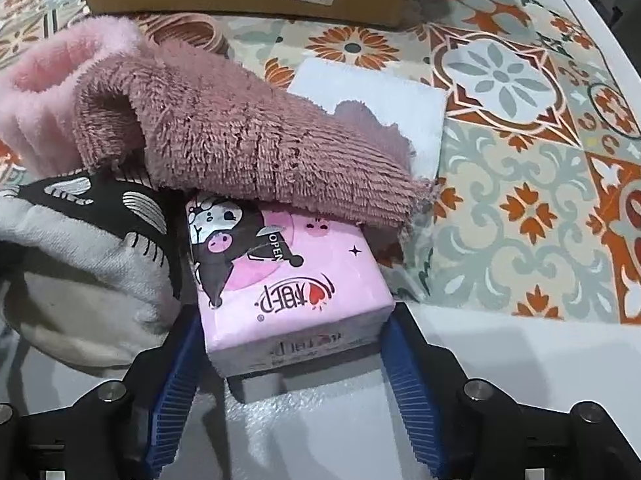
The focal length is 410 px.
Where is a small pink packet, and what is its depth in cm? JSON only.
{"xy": [288, 285], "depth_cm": 10.5}
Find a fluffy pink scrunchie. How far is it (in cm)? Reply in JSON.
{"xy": [33, 96], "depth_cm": 13.1}
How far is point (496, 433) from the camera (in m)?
0.061
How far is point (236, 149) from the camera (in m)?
0.106
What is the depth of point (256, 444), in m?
0.110
